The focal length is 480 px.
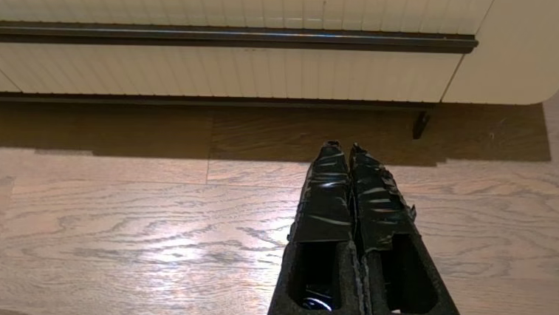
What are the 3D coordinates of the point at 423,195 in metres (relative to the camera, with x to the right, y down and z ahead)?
(0.227, 0.061, 0.736)

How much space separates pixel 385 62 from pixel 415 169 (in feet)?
0.766

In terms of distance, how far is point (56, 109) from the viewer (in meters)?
0.841

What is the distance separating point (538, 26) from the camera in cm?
50.3

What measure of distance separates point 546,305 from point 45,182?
0.804 meters

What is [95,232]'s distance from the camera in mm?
749

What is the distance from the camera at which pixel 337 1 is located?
1.626ft

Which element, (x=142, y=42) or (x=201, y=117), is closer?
(x=142, y=42)

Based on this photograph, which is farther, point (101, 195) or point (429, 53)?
point (101, 195)

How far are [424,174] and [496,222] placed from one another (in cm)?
13.2

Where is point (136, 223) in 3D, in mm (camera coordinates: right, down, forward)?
(-224, 105, 749)

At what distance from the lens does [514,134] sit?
76.7 cm

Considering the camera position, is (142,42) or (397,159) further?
(397,159)

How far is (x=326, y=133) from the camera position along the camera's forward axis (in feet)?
2.587

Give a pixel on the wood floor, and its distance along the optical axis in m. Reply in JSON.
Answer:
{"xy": [49, 216], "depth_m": 0.766}

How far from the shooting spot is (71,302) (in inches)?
27.91

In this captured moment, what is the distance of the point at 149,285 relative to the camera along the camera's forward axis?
710mm

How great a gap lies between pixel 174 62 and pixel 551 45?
0.448m
